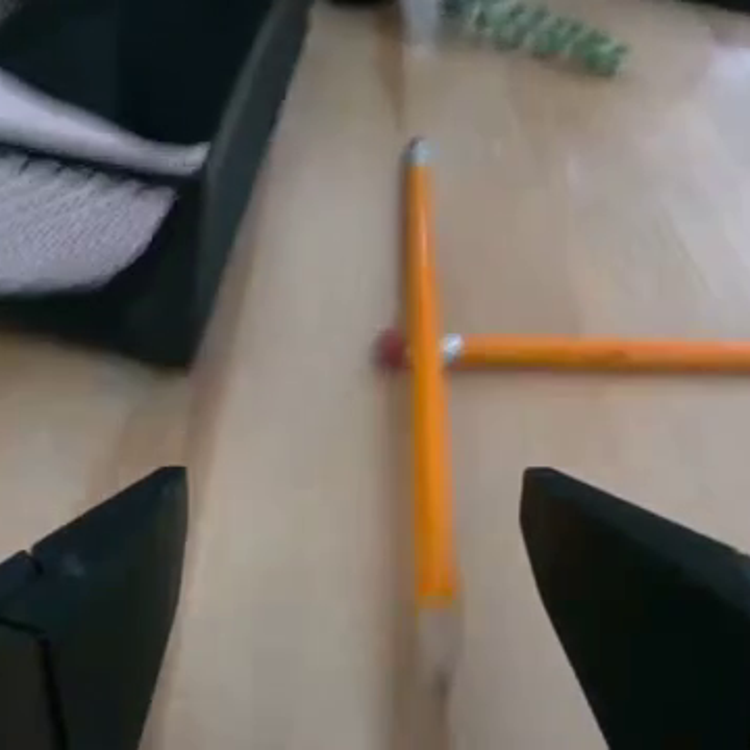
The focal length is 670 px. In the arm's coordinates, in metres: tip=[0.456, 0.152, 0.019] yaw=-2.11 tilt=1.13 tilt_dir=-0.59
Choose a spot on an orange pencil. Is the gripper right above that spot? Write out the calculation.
Orange pencil: pixel (436, 548)
Where the gripper would land: (326, 572)
Gap right in the image ≈ 0.022 m
Gap up in the image ≈ 0.005 m
Image right, in the arm's axes = (cos(yaw), sin(yaw)) = (cos(-2.11), sin(-2.11)) = (-0.513, -0.858)
Image up, in the arm's axes = (-sin(yaw), cos(yaw)) = (0.858, -0.513)
Move = gap right × image right + gap up × image up = 0.022 × (-0.513, -0.858) + 0.005 × (0.858, -0.513) = (-0.007, -0.021) m
New position = tip + move = (0.456, 0.152) + (-0.007, -0.021) = (0.449, 0.131) m
Distance to move = √((-0.007)² + (-0.021)²) = 0.022 m
Lined up (within 0.02 m)? 0.022 ≥ 0.02, so no
